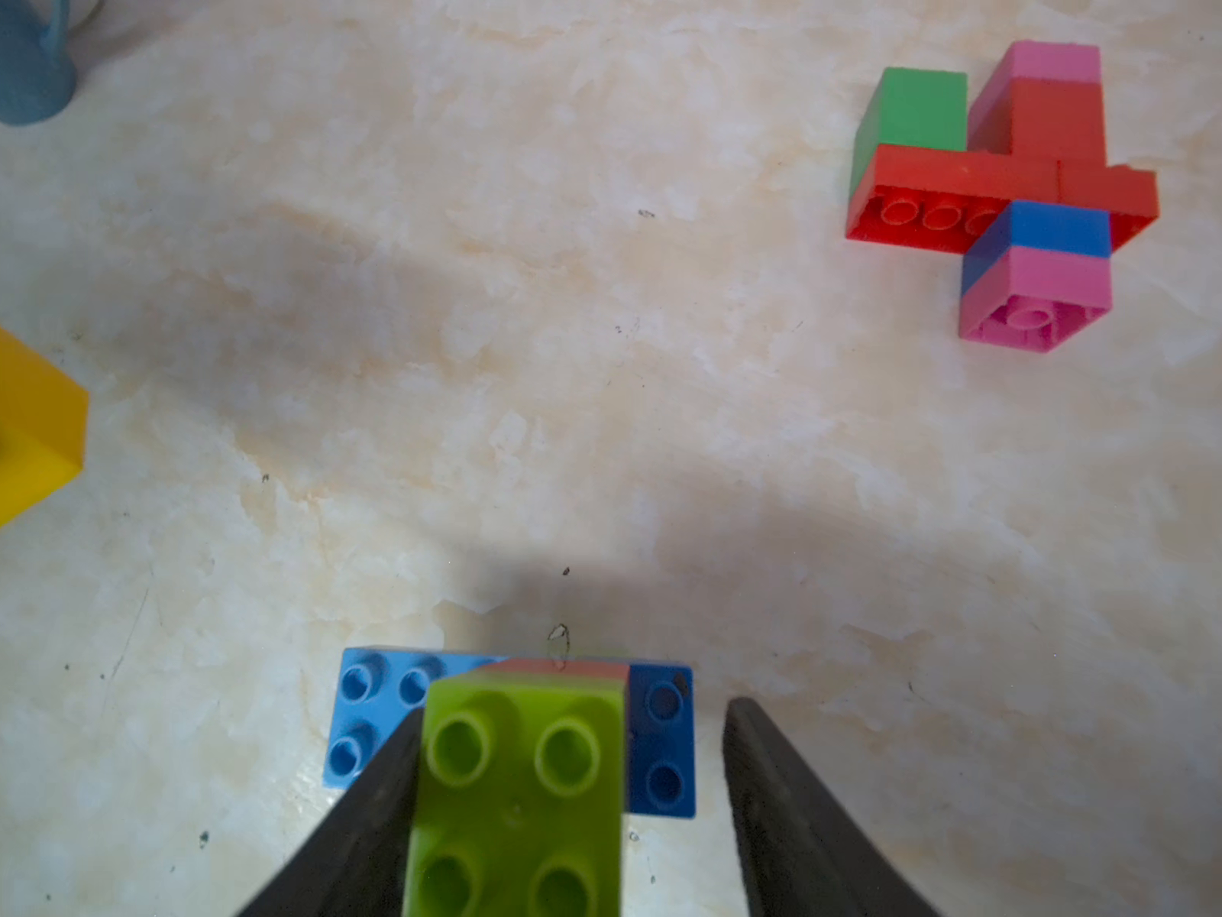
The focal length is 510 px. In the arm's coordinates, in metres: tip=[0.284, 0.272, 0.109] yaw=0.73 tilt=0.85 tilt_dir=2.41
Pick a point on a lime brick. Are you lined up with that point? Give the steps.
Lime brick: pixel (518, 795)
Spot straight below the gripper: (585, 734)
Offset right in the image ≈ -0.007 m
Offset up in the image ≈ -0.005 m
Image right, in the arm's axes = (cos(yaw), sin(yaw)) = (cos(0.73), sin(0.73)) = (0.745, 0.667)
Image up, in the arm's axes = (-sin(yaw), cos(yaw)) = (-0.667, 0.745)
Move = offset right × image right + offset up × image up = -0.007 × (0.745, 0.667) + (-0.005) × (-0.667, 0.745) = (-0.002, -0.008) m
Target = tip + move = (0.284, 0.272) + (-0.002, -0.008) = (0.282, 0.264) m
Length of the move = √((-0.002)² + (-0.008)²) = 0.008 m
Lined up (within 0.02 m)? 0.008 < 0.02, so yes
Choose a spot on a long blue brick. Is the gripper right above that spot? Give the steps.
Long blue brick: pixel (376, 714)
Spot straight below the gripper: (585, 734)
Offset right in the image ≈ -0.055 m
Offset up in the image ≈ 0.001 m
Image right, in the arm's axes = (cos(yaw), sin(yaw)) = (cos(0.73), sin(0.73)) = (0.745, 0.667)
Image up, in the arm's axes = (-sin(yaw), cos(yaw)) = (-0.667, 0.745)
Move = offset right × image right + offset up × image up = -0.055 × (0.745, 0.667) + 0.001 × (-0.667, 0.745) = (-0.042, -0.036) m
Target = tip + move = (0.284, 0.272) + (-0.042, -0.036) = (0.242, 0.236) m
Length of the move = √((-0.042)² + (-0.036)²) = 0.055 m
Lined up (within 0.02 m)? 0.055 ≥ 0.02, so no
